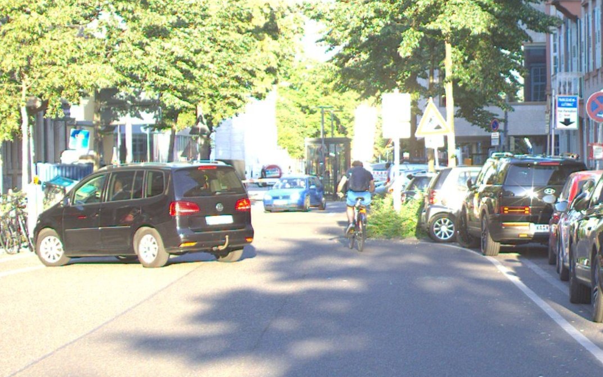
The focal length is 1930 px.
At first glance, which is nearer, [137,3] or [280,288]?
[280,288]

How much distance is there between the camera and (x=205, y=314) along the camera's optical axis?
20.0m

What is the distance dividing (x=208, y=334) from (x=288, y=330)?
0.91 m

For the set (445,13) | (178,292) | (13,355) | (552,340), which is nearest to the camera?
(13,355)

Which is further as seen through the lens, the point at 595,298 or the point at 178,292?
the point at 178,292

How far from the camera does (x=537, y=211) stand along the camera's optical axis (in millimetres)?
31723

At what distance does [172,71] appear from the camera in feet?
170

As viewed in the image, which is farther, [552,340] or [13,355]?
[552,340]

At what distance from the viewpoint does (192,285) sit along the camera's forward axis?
81.5 feet

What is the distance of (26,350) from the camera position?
16.6 meters

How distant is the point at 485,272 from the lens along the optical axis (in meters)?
27.9

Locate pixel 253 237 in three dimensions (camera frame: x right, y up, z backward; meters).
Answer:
(-0.76, -0.76, -30.11)

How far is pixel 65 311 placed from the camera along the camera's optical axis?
21.1 metres

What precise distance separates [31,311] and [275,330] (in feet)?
13.6

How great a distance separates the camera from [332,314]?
2009 centimetres

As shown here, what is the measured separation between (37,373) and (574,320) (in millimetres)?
6696

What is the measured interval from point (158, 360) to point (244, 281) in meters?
10.5

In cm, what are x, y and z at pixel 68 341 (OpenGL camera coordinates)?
(-208, -136, -1734)

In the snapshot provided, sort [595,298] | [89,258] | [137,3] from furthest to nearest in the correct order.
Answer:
[137,3] > [89,258] > [595,298]

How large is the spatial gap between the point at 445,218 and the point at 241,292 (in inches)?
615

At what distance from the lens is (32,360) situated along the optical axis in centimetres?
1562

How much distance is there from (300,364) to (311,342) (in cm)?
203

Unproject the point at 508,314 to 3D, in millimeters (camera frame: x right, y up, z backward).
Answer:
(2171, -1307, -20122)
